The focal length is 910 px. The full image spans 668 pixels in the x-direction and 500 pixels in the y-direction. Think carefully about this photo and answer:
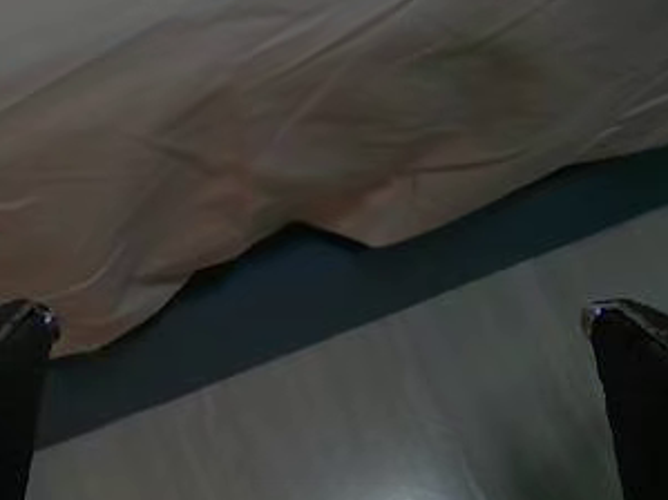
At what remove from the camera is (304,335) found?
0.755 metres

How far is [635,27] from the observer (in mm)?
453

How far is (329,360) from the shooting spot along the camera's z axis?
2.595 ft

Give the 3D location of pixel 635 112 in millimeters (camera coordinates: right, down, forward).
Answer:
(166, -76, 519)

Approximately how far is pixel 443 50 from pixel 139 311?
251 millimetres

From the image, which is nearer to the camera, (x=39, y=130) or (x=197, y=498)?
(x=39, y=130)

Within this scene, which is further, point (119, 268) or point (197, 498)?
point (197, 498)

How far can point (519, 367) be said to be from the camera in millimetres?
773

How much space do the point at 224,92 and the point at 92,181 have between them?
81 millimetres

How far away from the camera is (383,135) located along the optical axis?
0.479 metres

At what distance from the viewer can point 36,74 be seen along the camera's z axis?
1.248 feet

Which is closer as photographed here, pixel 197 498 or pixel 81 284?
pixel 81 284

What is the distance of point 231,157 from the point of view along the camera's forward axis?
451 millimetres

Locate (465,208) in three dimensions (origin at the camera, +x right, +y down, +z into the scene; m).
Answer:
(0.081, -0.026, 0.579)

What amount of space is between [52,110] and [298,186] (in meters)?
0.149

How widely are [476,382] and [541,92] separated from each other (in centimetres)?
35.0

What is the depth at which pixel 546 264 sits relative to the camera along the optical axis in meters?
0.814

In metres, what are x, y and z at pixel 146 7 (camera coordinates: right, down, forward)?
(-0.080, -0.103, 0.381)

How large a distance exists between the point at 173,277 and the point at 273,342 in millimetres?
221

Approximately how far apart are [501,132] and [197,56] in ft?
0.624

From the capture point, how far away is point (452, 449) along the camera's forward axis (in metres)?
0.747
